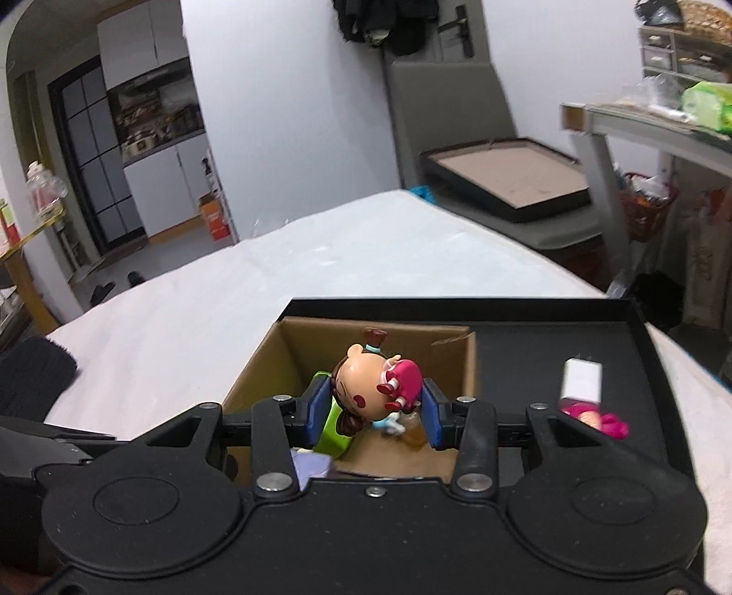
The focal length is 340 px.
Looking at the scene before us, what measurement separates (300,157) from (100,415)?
1443 millimetres

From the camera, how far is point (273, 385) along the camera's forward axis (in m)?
0.251

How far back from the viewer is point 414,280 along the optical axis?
0.469 meters

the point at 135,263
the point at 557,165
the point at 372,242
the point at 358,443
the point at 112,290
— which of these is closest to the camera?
the point at 358,443

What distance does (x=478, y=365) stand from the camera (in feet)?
1.042

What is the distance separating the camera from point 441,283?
453 mm

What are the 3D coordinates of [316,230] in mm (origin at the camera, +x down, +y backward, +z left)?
(-142, -680, 119)

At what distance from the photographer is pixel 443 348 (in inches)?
9.10

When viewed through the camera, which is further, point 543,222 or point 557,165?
point 557,165

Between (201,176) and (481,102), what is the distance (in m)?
2.241

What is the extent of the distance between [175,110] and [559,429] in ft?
10.617

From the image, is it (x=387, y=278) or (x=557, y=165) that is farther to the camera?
(x=557, y=165)

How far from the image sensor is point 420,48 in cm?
111.5

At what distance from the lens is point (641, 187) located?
54.1 centimetres

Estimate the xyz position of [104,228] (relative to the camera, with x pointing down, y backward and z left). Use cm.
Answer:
(-69.6, -247.5, 260.6)

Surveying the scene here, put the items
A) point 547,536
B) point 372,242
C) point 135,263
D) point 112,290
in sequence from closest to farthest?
point 547,536 → point 372,242 → point 112,290 → point 135,263

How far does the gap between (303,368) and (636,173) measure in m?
0.783

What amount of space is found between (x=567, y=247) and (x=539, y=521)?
0.612 metres

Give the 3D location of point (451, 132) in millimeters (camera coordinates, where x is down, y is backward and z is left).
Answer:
(-461, -843, -210)

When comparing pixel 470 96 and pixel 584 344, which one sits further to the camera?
pixel 470 96

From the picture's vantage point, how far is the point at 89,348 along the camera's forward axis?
0.474 meters

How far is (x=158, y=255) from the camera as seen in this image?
213.5 cm

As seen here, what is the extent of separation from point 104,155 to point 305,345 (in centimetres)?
334.7
